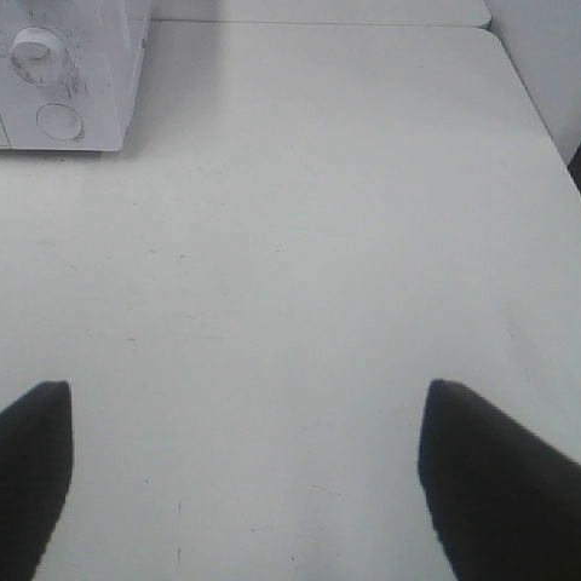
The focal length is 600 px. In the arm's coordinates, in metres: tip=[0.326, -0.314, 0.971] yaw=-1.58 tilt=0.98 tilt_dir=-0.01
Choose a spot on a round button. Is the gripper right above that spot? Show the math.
Round button: pixel (59, 121)
Spot straight below the gripper: below the picture
Error right in the picture ~ -0.141 m
Error up in the picture ~ 0.333 m
Picture right, in the arm's axes = (cos(yaw), sin(yaw)) = (cos(-1.58), sin(-1.58)) = (-0.009, -1.000)
Picture up, in the arm's axes = (-sin(yaw), cos(yaw)) = (1.000, -0.009)
Move = error right * picture right + error up * picture up = -0.141 * (-0.009, -1.000) + 0.333 * (1.000, -0.009) = (0.334, 0.138) m
Goal = tip + move = (0.326, -0.314) + (0.334, 0.138) = (0.660, -0.176) m
Distance to move = sqrt(0.334**2 + 0.138**2) = 0.361 m
Lined up (within 0.02 m)? 0.361 >= 0.02, so no
